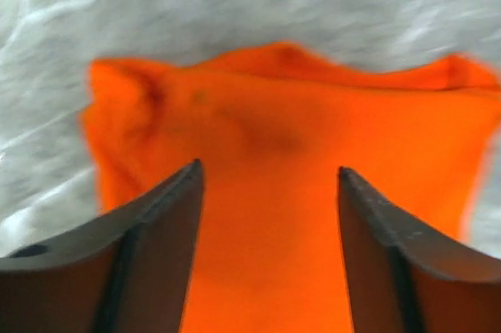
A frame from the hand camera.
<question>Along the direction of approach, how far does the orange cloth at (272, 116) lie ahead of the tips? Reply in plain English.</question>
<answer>To be level with the orange cloth at (272, 116), the gripper must still advance 2.3 inches.</answer>
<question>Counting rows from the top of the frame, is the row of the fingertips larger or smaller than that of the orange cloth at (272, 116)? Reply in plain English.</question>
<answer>The row number is larger for the fingertips.</answer>
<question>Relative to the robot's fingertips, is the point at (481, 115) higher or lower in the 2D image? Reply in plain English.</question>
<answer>The point at (481, 115) is higher in the 2D image.</answer>
